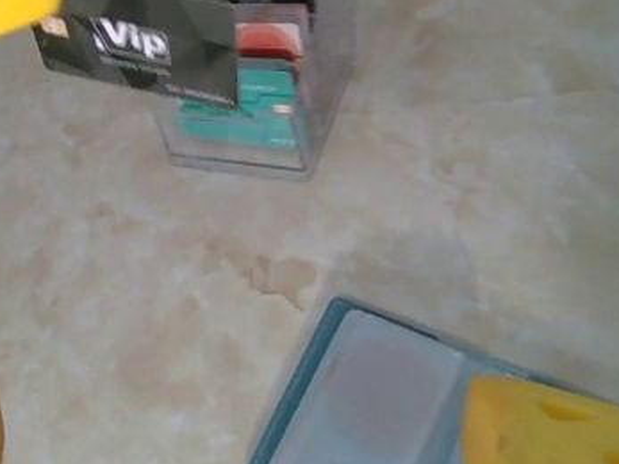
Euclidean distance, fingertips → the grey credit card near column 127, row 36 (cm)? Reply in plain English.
Distance from the fingertips to the grey credit card near column 127, row 36: 18.4cm.
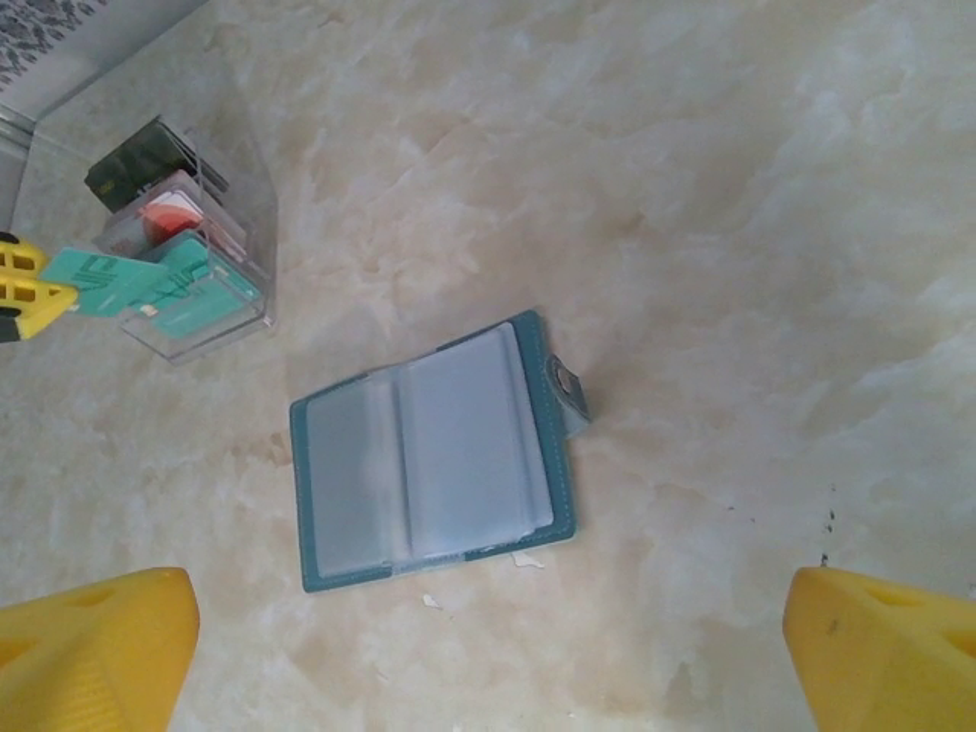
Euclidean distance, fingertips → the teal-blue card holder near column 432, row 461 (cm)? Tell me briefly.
Distance from the fingertips to the teal-blue card holder: 19.0cm.
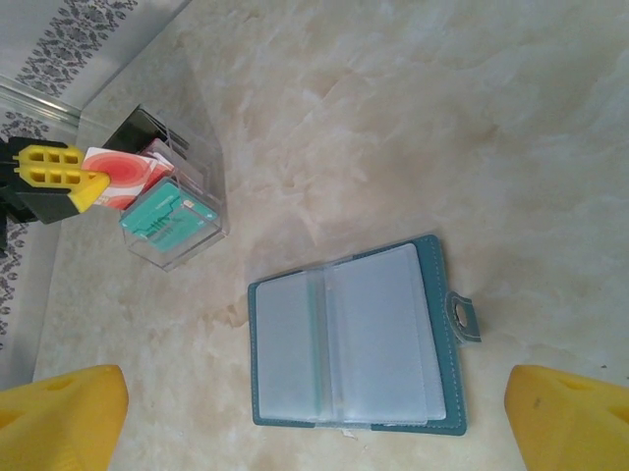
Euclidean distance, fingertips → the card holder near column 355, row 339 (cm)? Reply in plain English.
Distance from the fingertips to the card holder near column 355, row 339: 14.4cm.
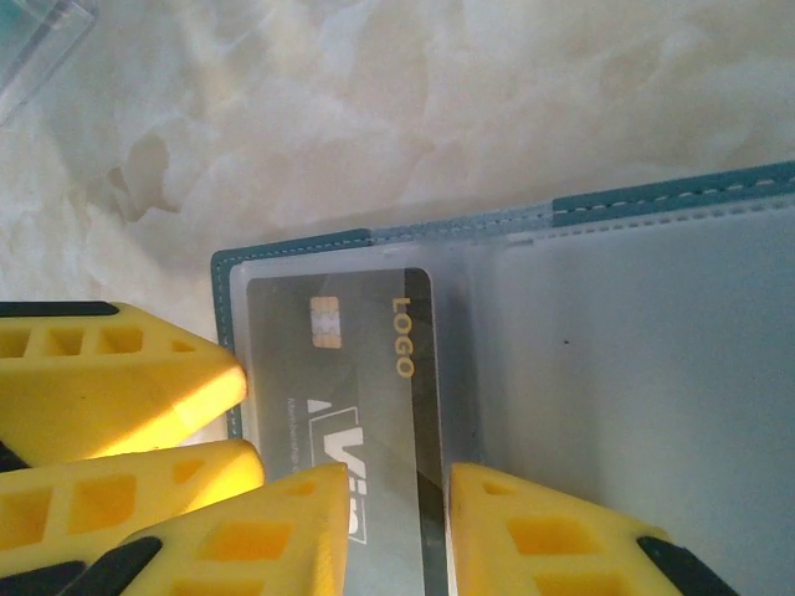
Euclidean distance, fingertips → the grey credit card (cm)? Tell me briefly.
Distance from the fingertips to the grey credit card: 3.0cm.
